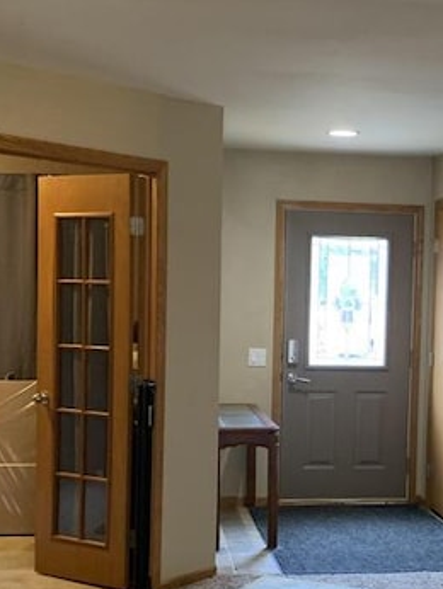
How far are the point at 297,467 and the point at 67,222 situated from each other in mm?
2708

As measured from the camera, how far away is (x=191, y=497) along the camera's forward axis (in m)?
5.15

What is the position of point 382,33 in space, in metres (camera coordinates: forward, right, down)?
(3.59, 0.56, -0.90)

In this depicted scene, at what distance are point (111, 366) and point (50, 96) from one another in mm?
1305

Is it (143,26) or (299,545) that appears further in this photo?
(299,545)

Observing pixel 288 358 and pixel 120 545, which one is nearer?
pixel 120 545

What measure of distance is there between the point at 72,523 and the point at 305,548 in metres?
1.40

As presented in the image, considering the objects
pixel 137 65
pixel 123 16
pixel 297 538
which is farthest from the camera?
pixel 297 538

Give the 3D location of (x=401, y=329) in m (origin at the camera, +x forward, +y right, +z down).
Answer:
(7.11, 1.24, 0.24)

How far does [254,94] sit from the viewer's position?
4880 millimetres

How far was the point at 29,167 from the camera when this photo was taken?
246 inches

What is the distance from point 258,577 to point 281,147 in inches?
114

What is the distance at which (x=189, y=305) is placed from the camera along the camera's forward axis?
5114 mm

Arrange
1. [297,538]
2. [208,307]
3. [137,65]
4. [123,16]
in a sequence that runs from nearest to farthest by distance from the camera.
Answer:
[123,16] < [137,65] < [208,307] < [297,538]

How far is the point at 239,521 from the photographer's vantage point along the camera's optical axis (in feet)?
21.6

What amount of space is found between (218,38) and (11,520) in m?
3.55

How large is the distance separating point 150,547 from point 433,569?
1556mm

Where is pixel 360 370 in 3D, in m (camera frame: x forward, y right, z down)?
(7.08, 0.95, 0.52)

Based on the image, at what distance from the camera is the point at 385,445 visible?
7.12 meters

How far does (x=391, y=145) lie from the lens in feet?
21.4

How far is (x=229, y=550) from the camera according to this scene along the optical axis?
19.1ft

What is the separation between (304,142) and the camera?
21.4ft

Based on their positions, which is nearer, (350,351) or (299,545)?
(299,545)
